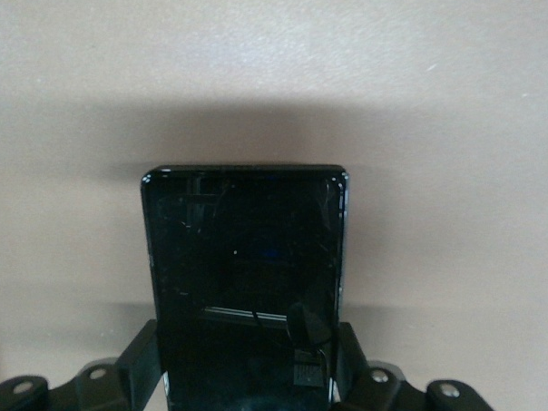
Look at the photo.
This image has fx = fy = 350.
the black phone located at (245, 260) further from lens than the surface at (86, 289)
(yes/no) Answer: no
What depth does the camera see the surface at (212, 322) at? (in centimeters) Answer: 12.8 centimeters from the camera.
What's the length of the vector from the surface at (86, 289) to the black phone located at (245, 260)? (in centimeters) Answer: Best guess: 8.2 centimeters.
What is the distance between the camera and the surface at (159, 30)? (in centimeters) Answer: I'd estimate 12.2 centimeters.
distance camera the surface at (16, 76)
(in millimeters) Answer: Close to 128 millimeters.
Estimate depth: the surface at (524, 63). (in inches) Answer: Depth: 4.8 inches.
